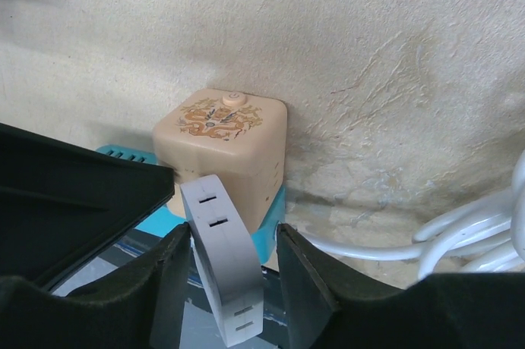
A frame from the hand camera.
Input: Left or right of the claw is the teal power strip?
Output: left
Input: Along the direction of approach, how far does the teal power strip lie ahead of the tips in mm?
Output: 41
Input: from the fingertips, is the white plug under 59 mm away
Yes or no?
Output: yes
